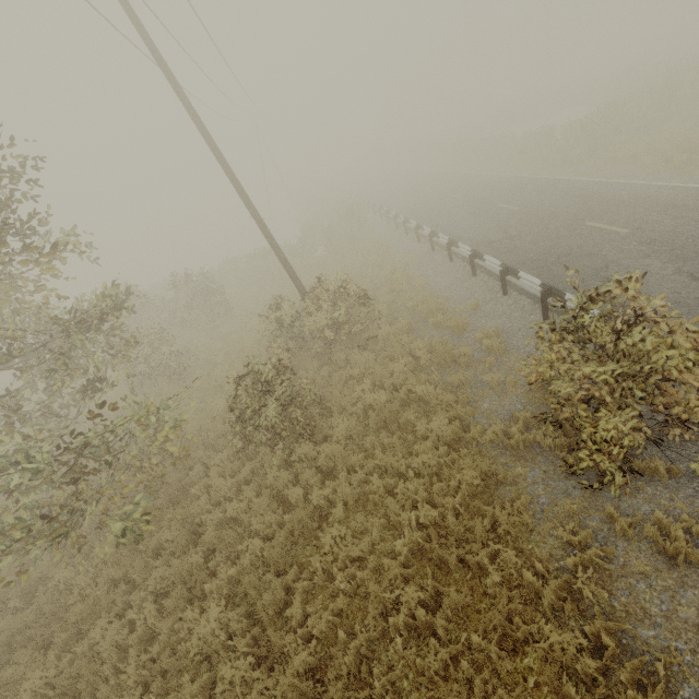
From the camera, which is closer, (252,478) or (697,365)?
(697,365)

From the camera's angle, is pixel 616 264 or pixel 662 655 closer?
pixel 662 655

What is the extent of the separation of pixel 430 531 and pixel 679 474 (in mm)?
3658

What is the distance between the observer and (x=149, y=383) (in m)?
15.0

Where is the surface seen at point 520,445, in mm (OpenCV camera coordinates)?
(2984, 1668, 6102)

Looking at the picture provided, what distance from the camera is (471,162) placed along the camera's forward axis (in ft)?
98.9

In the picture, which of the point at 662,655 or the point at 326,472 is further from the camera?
the point at 326,472

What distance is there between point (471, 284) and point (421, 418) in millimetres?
6270

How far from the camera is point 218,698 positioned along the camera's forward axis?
4.97 metres

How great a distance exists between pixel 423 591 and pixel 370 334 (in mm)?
7430

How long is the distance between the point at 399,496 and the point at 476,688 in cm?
264

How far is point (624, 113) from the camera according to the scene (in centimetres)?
2050

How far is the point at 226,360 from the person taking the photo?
1443 cm

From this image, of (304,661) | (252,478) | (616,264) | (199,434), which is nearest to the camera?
(304,661)

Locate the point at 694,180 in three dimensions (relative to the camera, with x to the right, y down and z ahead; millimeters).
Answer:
(12355, -6050, 12531)

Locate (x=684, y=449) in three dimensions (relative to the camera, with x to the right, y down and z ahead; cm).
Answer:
(478, 143, 499)

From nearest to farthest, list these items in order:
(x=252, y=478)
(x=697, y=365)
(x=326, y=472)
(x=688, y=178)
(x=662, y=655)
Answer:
(x=662, y=655) < (x=697, y=365) < (x=326, y=472) < (x=252, y=478) < (x=688, y=178)

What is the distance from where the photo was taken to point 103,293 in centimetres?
698

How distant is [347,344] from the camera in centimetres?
1165

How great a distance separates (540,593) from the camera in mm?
4691
